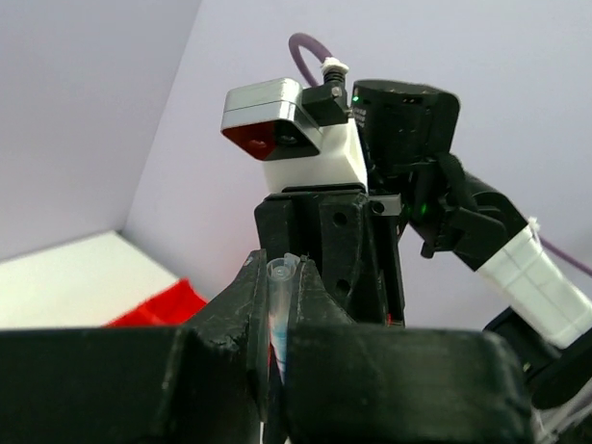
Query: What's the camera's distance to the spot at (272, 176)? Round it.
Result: ~22 cm
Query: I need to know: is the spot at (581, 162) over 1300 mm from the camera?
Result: No
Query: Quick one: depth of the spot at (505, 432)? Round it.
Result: ~3 cm
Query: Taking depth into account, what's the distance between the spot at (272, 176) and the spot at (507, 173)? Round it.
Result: ~57 cm
